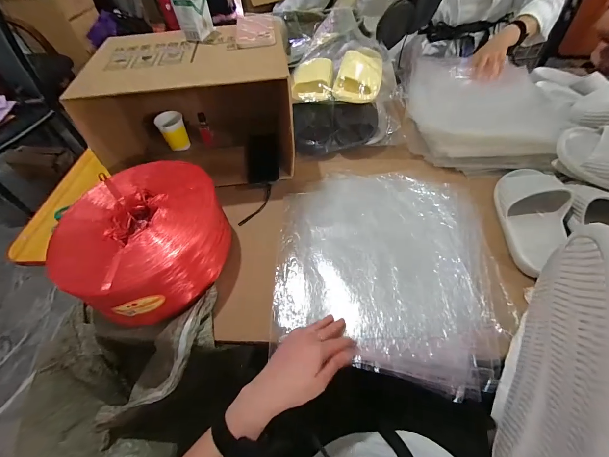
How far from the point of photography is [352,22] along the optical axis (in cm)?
83.0

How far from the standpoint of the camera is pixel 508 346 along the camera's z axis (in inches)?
17.40

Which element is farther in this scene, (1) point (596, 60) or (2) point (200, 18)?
(1) point (596, 60)

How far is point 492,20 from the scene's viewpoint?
3.483 feet

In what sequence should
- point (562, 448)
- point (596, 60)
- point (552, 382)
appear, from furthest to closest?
point (596, 60), point (552, 382), point (562, 448)

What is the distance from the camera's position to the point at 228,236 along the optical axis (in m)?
0.582

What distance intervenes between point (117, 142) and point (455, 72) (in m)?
0.930

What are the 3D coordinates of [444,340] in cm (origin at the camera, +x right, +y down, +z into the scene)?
(21.9, 17.5, 44.9)

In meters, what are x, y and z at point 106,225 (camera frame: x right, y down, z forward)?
(-0.332, -0.005, 0.480)

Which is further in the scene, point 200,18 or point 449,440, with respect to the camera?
point 200,18

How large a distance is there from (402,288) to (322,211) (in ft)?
0.754

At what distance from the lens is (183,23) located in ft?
2.005

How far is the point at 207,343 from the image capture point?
18.62 inches

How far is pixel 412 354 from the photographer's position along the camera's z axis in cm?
44.1

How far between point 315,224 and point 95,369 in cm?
53.4

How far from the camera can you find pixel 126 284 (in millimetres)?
415

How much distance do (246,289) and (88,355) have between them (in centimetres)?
35.4

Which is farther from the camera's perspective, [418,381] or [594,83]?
[594,83]

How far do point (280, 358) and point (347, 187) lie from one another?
0.420 meters

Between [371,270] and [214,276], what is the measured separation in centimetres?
29.5

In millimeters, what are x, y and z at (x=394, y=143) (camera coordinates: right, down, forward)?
(239, -226, 759)

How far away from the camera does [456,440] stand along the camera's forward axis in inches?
18.13

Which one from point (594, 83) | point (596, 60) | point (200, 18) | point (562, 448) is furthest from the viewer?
point (596, 60)
